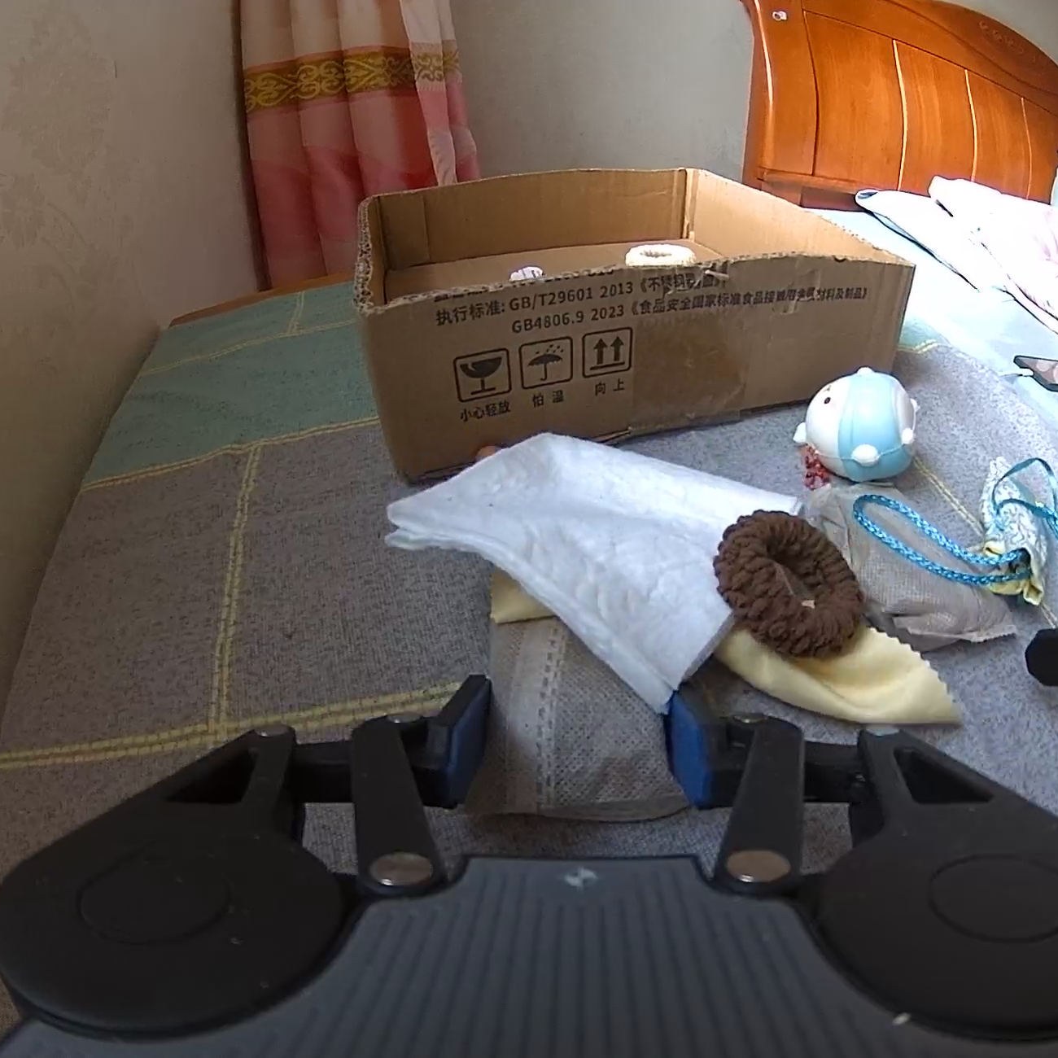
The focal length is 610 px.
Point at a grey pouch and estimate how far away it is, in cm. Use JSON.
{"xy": [574, 744], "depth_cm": 13.2}
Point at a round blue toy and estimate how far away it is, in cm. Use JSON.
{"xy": [859, 427], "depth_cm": 21.5}
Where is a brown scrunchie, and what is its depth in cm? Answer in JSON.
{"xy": [769, 556], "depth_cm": 15.7}
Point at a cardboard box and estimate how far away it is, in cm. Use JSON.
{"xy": [596, 347], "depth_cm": 21.7}
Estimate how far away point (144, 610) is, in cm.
18.7
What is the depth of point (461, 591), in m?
0.199
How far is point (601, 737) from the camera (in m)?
0.133
